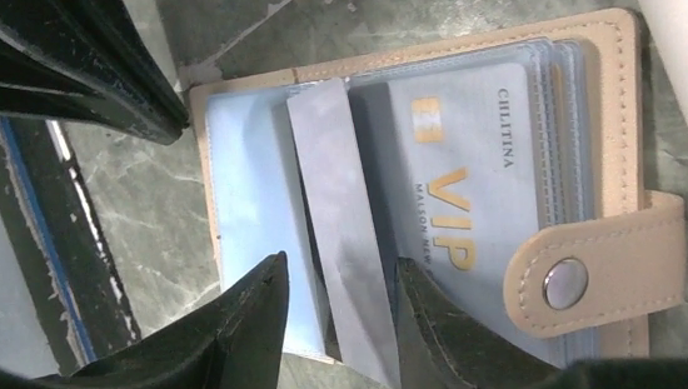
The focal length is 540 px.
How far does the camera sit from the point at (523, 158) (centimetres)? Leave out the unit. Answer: 11.9
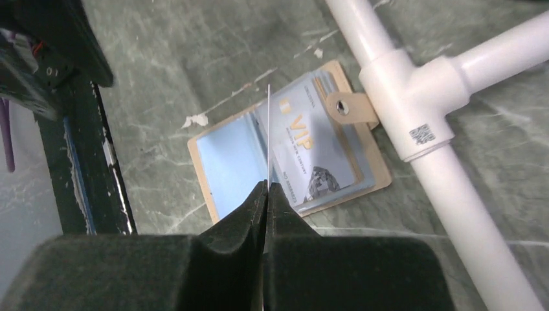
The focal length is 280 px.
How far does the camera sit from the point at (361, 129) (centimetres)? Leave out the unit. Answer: 20.3
